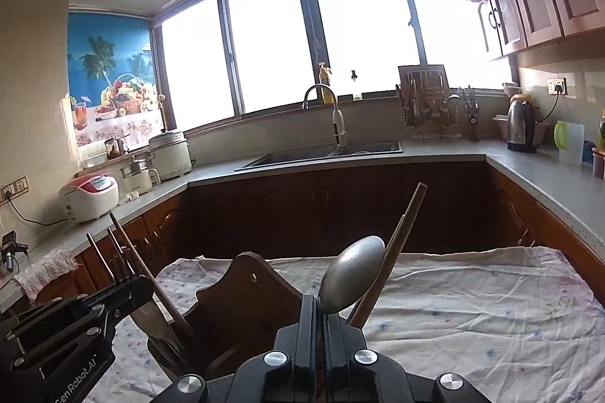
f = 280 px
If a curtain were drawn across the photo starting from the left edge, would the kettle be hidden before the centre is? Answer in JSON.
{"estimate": "no"}
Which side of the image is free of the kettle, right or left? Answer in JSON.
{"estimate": "left"}
